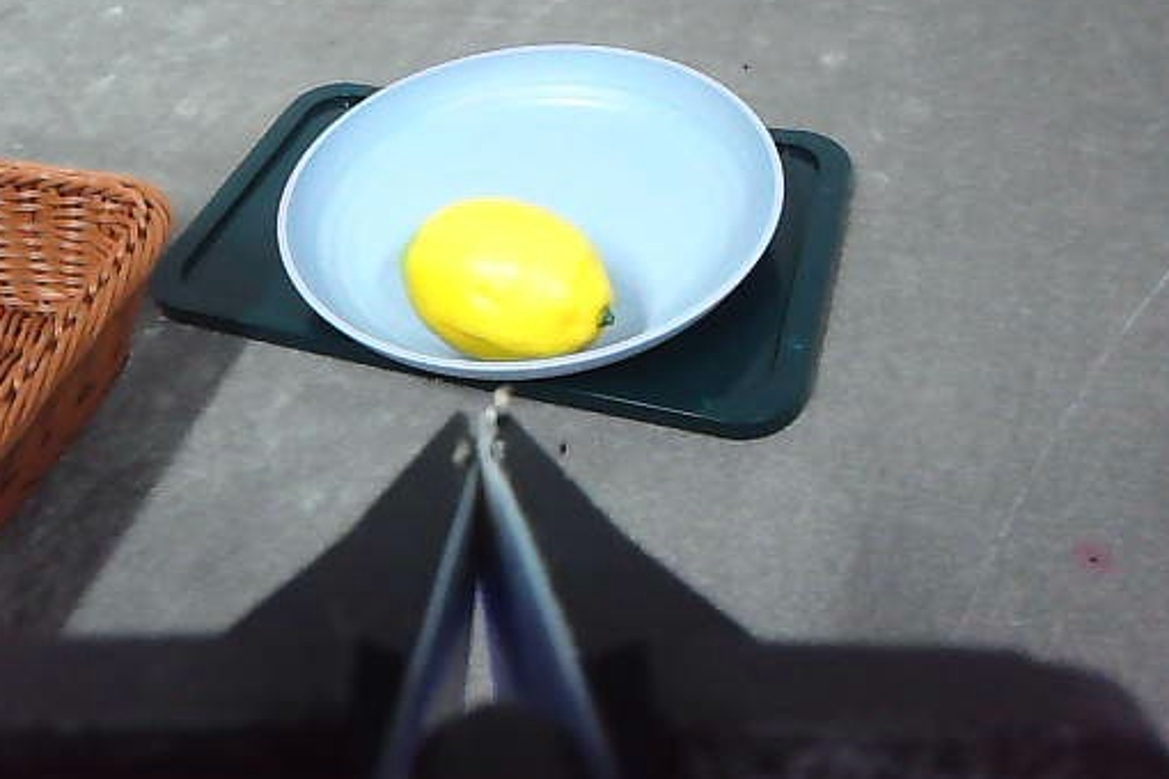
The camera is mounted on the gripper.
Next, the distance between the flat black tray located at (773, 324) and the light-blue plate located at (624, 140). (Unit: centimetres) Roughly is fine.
11 centimetres

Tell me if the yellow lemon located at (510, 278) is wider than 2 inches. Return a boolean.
true

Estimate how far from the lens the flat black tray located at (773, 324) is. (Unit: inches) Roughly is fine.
15 inches

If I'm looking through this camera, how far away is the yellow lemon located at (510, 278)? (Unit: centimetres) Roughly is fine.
34 centimetres

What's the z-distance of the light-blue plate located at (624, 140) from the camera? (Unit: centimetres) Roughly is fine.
45 centimetres

